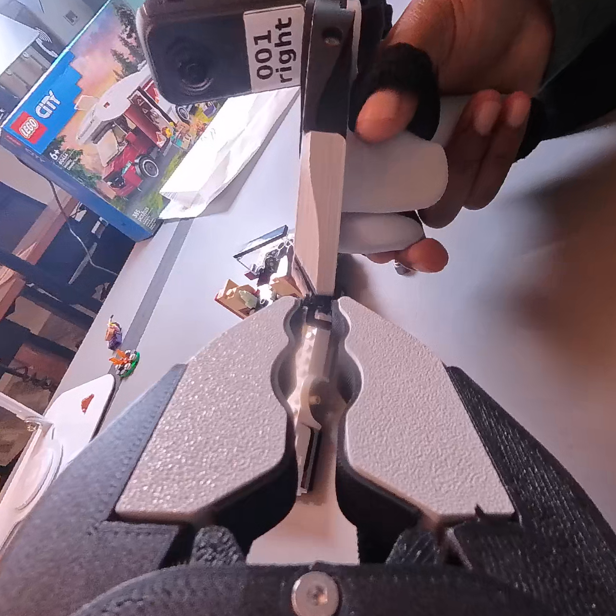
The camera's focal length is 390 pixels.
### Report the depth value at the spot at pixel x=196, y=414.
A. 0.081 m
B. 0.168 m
A

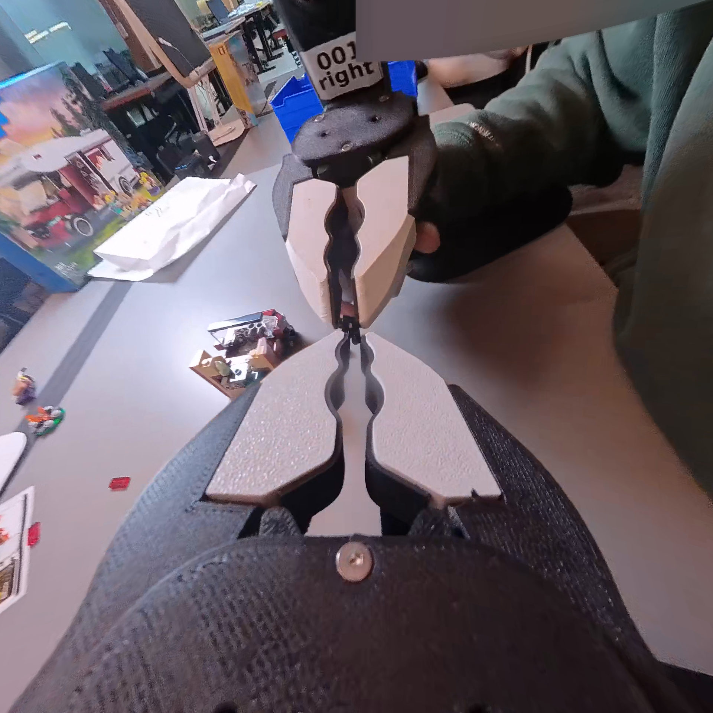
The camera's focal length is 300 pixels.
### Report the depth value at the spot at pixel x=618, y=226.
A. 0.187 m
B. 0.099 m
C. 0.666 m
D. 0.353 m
D

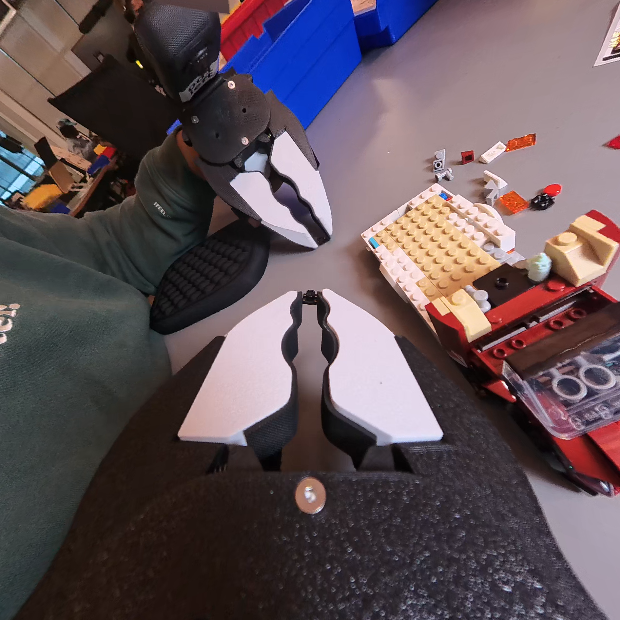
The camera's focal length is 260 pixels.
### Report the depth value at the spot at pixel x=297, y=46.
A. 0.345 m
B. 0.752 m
A

